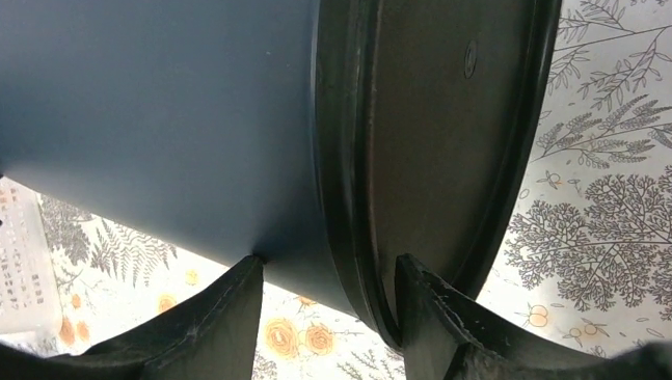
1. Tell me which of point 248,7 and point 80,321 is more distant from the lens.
point 80,321
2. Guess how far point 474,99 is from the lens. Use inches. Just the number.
7.0
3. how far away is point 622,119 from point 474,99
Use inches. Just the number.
5.4
